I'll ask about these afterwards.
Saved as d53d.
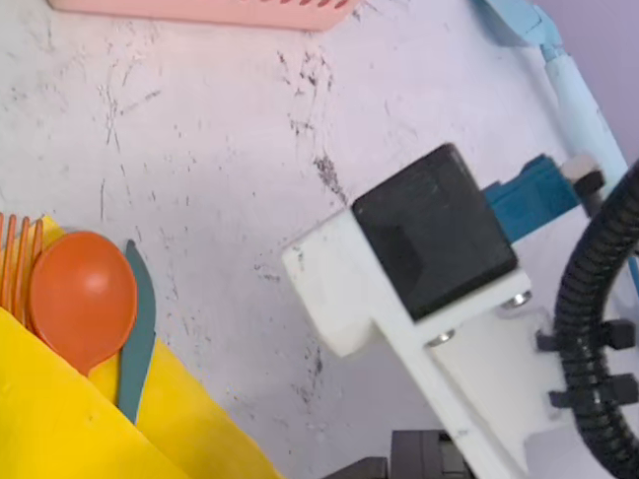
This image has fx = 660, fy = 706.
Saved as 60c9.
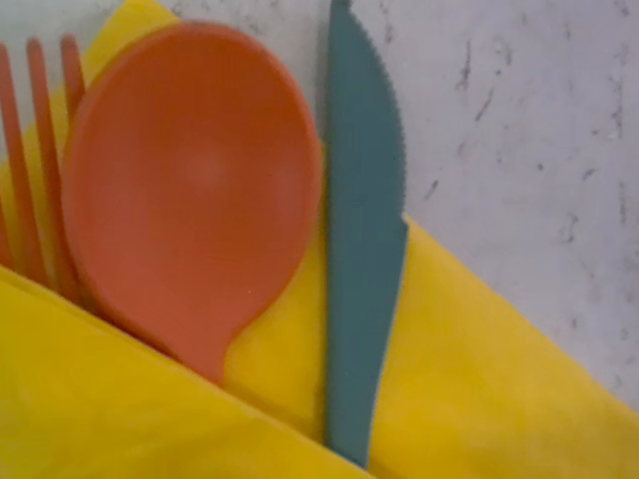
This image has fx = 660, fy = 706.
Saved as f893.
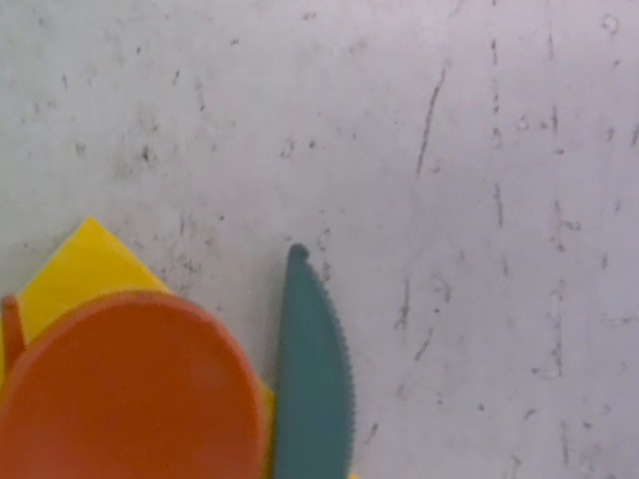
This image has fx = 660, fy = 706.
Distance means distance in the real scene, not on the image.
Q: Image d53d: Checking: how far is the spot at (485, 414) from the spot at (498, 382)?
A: 0.8 cm.
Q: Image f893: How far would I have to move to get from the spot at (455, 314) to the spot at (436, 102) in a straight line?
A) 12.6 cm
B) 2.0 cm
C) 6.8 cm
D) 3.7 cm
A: D
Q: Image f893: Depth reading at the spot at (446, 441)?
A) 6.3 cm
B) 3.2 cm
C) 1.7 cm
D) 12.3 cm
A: D
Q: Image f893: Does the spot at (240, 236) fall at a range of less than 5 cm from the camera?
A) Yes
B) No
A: B
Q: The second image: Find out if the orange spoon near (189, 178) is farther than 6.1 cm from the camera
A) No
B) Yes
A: B
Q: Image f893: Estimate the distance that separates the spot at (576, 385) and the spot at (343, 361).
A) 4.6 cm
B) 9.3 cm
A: A
